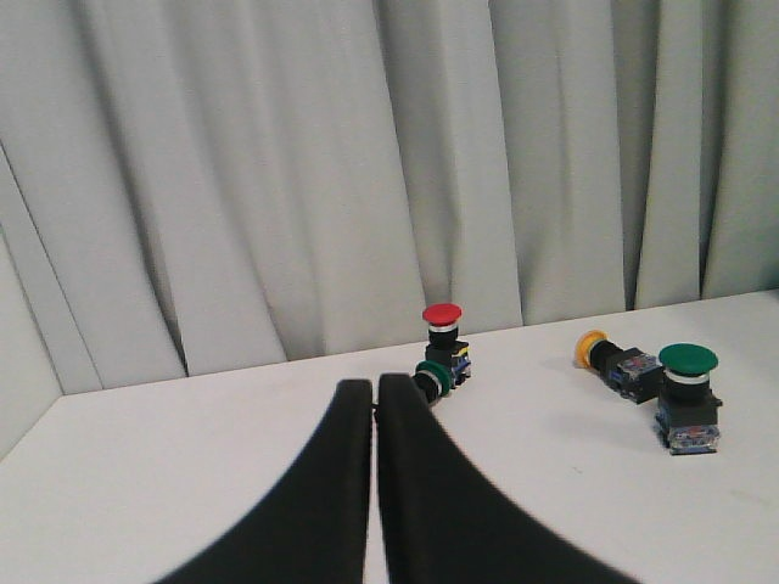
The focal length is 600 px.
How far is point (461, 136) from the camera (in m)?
0.587
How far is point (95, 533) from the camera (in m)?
0.452
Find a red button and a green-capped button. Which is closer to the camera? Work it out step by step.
Red button: pixel (442, 315), depth ≈ 56.0 cm
Green-capped button: pixel (685, 359), depth ≈ 42.4 cm
Depths: 42.4 < 56.0
Closer: green-capped button
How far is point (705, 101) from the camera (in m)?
0.610
